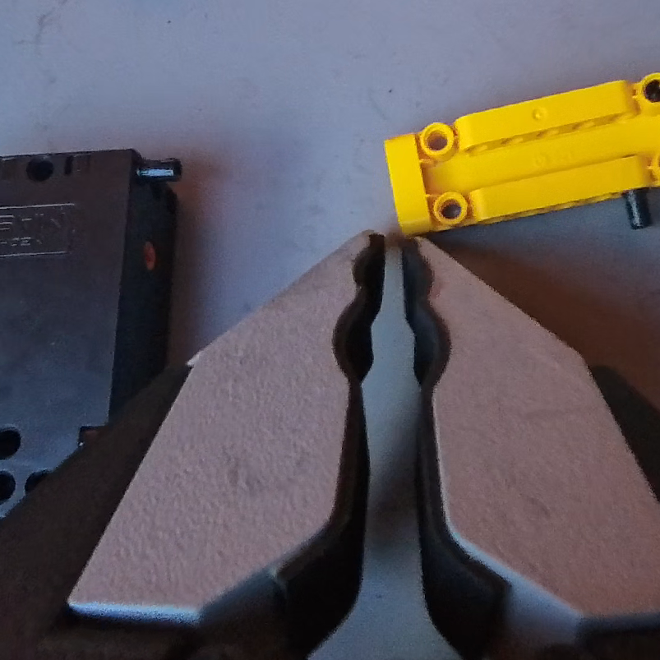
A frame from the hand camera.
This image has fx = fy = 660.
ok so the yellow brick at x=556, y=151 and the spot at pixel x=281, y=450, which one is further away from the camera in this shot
The yellow brick at x=556, y=151.
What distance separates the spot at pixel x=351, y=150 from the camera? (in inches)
6.4 in, roughly.
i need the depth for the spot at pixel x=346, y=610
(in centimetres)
That's 8.0 cm.
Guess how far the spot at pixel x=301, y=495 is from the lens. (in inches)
That's 3.1 in.
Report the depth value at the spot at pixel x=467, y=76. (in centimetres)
It's about 16.0 cm away.
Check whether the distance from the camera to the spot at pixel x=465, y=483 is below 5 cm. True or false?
False
